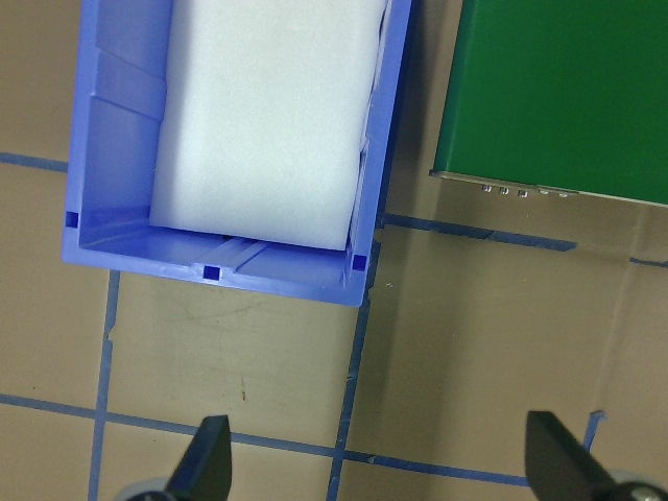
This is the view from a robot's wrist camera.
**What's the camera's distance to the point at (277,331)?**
About 46 centimetres from the camera.

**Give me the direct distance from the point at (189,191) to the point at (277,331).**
Around 15 centimetres.

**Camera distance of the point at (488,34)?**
It's roughly 35 centimetres from the lens.

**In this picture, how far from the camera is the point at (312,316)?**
45 centimetres or so.

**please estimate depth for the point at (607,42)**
Somewhere near 35 centimetres.

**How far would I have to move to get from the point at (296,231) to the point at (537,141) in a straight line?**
It's about 20 centimetres.

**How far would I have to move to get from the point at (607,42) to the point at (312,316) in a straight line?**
32 centimetres

